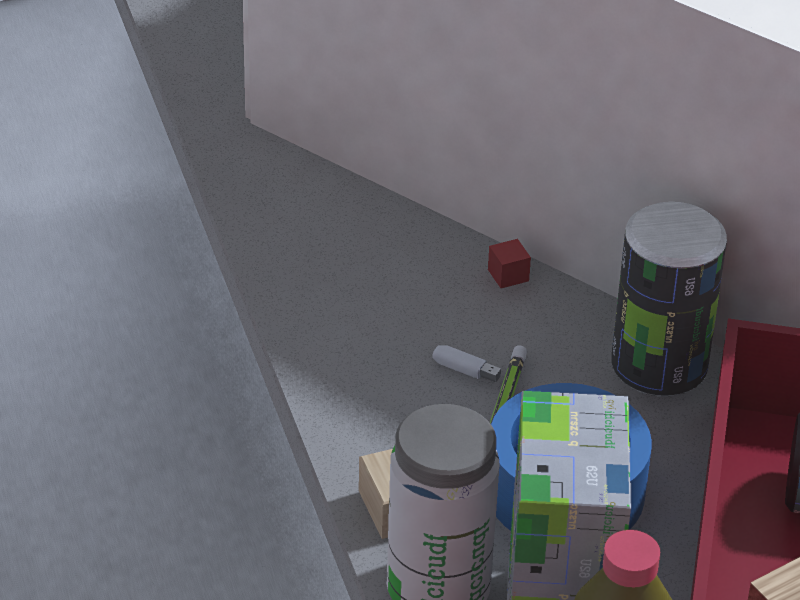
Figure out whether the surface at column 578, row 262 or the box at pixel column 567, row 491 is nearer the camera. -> The nearer one is the box at pixel column 567, row 491.
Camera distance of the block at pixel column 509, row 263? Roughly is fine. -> Roughly 170 centimeters from the viewpoint.
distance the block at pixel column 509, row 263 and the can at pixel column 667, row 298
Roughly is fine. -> ~16 centimeters
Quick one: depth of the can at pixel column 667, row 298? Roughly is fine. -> I'd say 158 centimeters.
